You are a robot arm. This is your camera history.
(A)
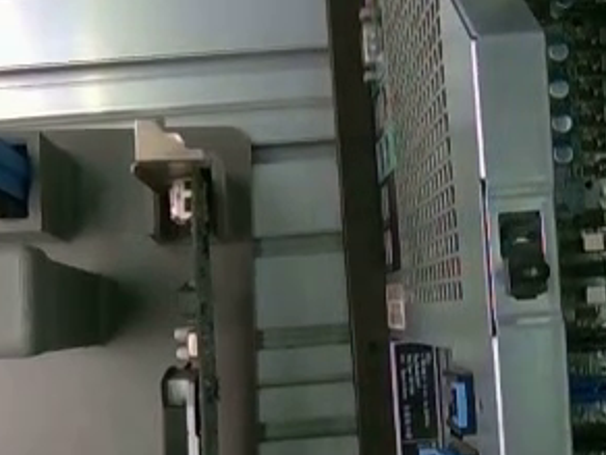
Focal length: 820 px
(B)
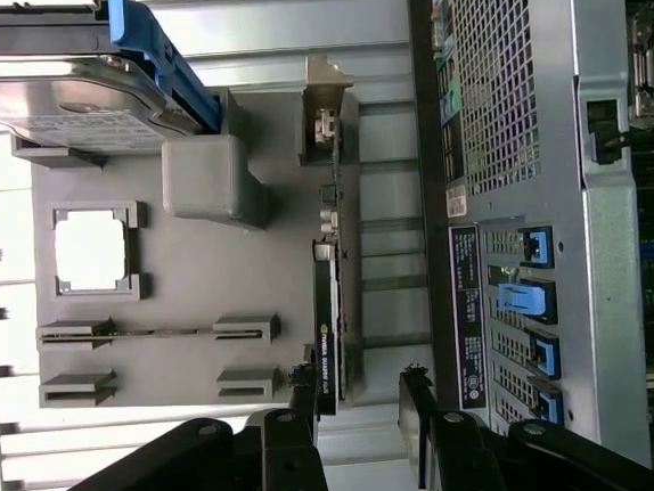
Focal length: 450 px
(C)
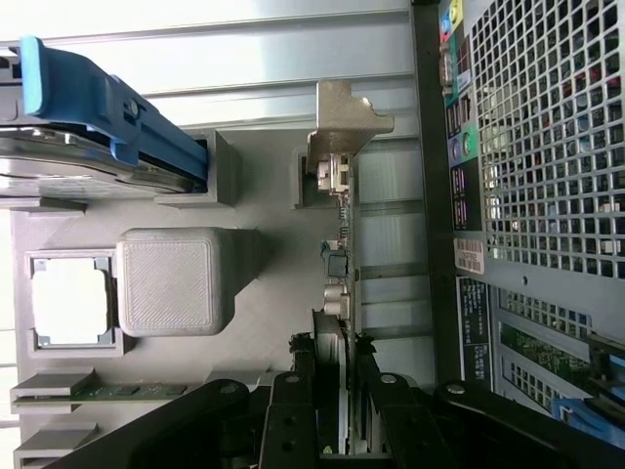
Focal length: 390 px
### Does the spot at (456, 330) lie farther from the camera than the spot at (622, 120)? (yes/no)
Yes.

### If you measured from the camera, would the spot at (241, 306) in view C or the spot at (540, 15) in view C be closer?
The spot at (540, 15) in view C.

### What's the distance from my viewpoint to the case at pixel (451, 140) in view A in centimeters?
~21.2 centimeters.

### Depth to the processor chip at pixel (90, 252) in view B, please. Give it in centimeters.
~28.5 centimeters.

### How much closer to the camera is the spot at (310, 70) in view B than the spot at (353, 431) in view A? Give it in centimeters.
16.6 centimeters.

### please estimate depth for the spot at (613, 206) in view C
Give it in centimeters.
~10.6 centimeters.

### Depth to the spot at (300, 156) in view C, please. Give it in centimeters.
~20.0 centimeters.

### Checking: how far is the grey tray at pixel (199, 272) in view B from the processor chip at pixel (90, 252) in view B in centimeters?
~6.8 centimeters.

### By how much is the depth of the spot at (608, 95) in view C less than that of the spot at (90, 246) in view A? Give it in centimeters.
24.1 centimeters.

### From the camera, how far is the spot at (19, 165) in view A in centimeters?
~30.1 centimeters.

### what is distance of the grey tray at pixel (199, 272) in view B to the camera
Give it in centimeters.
~30.0 centimeters.

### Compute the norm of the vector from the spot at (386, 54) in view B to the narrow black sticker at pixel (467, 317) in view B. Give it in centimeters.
~18.4 centimeters.

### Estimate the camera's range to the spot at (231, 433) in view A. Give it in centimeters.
~34.0 centimeters.

